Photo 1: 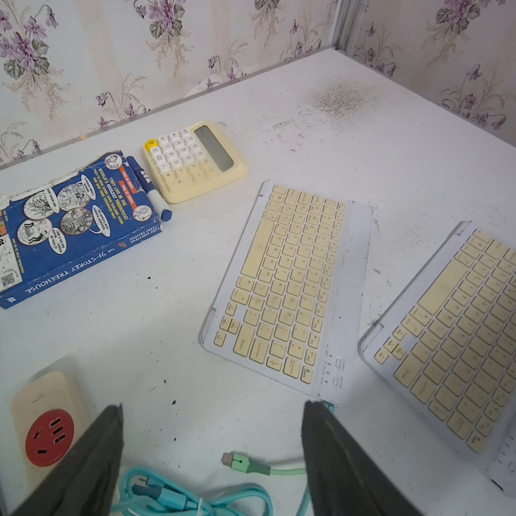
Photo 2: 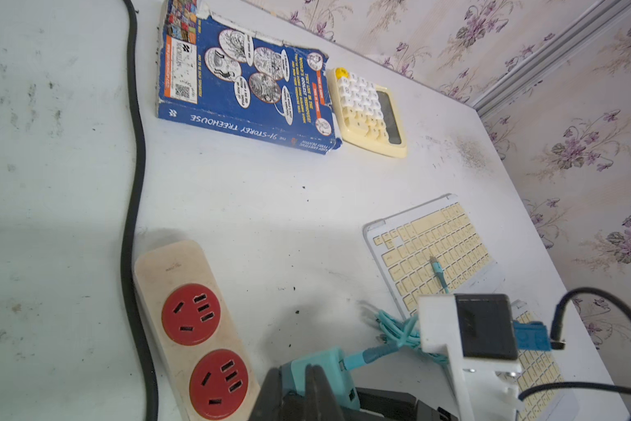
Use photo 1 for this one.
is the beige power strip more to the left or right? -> left
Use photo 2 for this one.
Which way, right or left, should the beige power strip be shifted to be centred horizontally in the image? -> right
